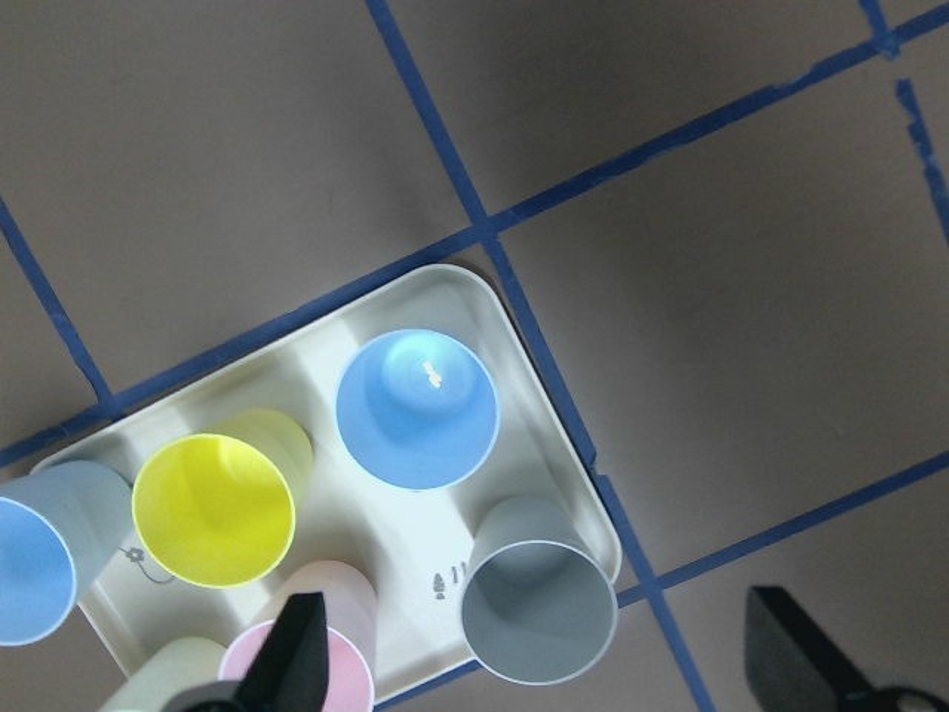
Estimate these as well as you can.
### you're the gripper. is the yellow cup less than 10 cm from your fingertips? (Y/N)
N.

